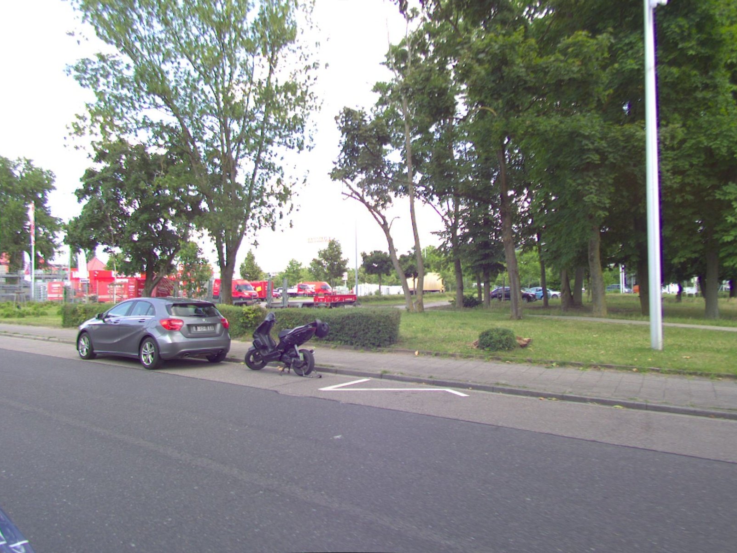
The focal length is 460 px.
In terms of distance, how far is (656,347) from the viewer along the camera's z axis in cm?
960

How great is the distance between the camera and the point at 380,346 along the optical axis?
36.1ft

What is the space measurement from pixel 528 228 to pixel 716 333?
20.3 m

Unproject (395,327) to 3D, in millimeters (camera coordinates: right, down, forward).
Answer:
(641, 1180, 10918)

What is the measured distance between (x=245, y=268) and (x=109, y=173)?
31.1 m

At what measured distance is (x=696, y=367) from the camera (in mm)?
7855

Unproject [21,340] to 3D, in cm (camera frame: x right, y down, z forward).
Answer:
(-1264, 228, 1614)

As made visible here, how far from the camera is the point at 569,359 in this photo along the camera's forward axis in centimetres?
893

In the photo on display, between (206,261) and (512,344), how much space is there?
51.8ft

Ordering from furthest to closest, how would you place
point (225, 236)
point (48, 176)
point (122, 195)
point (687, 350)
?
point (48, 176), point (122, 195), point (225, 236), point (687, 350)

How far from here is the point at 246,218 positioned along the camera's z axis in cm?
2481

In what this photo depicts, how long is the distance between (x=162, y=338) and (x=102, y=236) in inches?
834

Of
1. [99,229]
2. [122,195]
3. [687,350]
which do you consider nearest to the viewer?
[687,350]

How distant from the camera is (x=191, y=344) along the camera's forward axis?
29.7 feet

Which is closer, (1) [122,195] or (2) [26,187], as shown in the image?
(1) [122,195]

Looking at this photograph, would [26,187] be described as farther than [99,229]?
Yes

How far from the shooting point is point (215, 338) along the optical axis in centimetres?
945

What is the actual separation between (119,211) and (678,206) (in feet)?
94.4

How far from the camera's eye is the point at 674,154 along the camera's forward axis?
1506 cm

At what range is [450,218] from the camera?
27.6 m

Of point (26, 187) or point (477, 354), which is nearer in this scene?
point (477, 354)

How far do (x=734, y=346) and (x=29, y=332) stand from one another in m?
23.0

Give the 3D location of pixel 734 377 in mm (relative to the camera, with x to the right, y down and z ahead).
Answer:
(5731, 1535, 7513)
